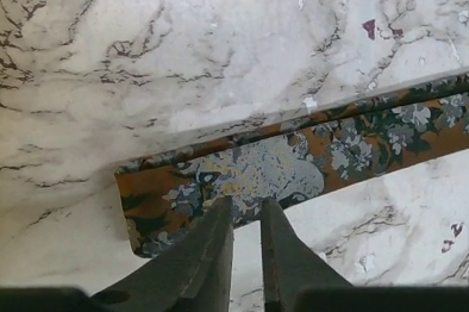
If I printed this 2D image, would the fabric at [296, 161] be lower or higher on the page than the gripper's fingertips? higher
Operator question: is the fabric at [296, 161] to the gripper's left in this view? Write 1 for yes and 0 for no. 0
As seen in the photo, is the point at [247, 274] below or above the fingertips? below
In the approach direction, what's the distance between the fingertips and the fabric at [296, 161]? 3.7 centimeters
